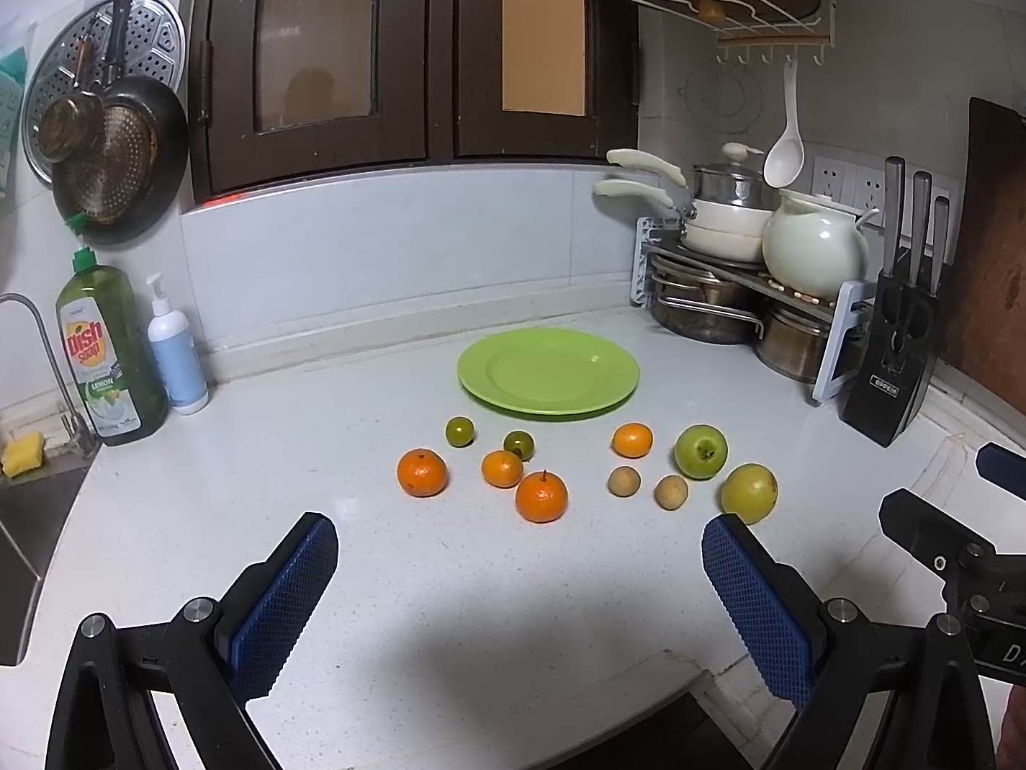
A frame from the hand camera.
Operator: Horizontally speaking, is the large orange at 423,475 between the yellow-green fruit at 750,488 and the right edge of the image?
a. yes
b. no
Robot: b
Operator: Should a planner that only sees the right half of the picture be able to grasp the green apple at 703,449?
a. no
b. yes
Robot: b
Operator: In the camera view, does sliding the large orange at 423,475 away from the green apple mean moving it right or left?
a. left
b. right
Robot: a
